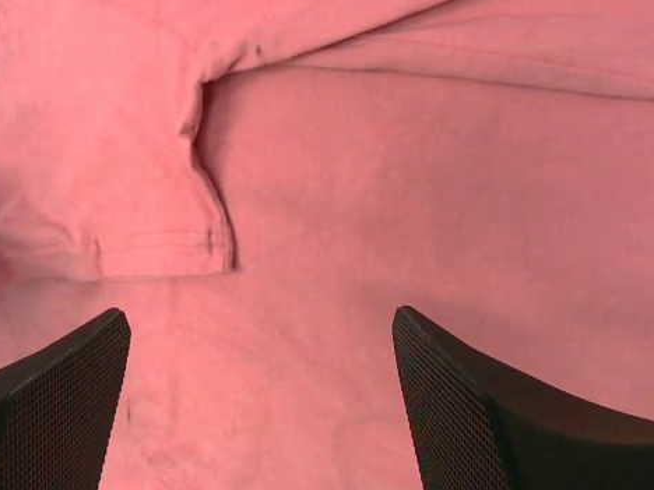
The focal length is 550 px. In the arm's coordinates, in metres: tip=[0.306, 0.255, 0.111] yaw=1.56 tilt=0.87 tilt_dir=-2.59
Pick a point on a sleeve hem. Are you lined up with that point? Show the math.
Sleeve hem: at (95, 251)
Where the gripper would land if lowered vertically: (382, 264)
Error right in the picture ≈ -0.168 m
Error up in the picture ≈ -0.008 m (measured in the arm's xy plane; from this camera angle, the point appears above the landing spot)
Picture right, in the arm's axes = (cos(yaw), sin(yaw)) = (cos(1.56), sin(1.56)) = (0.011, 1.000)
Picture up, in the arm's axes = (-sin(yaw), cos(yaw)) = (-1.000, 0.011)
Move = error right * picture right + error up * picture up = -0.168 * (0.011, 1.000) + (-0.008) * (-1.000, 0.011) = (0.006, -0.168) m
Goal = tip + move = (0.306, 0.255) + (0.006, -0.168) = (0.312, 0.087) m
Distance to move = sqrt(0.006^2 + (-0.168)^2) = 0.168 m
Lined up (within 0.02 m)? 0.168 >= 0.02, so no
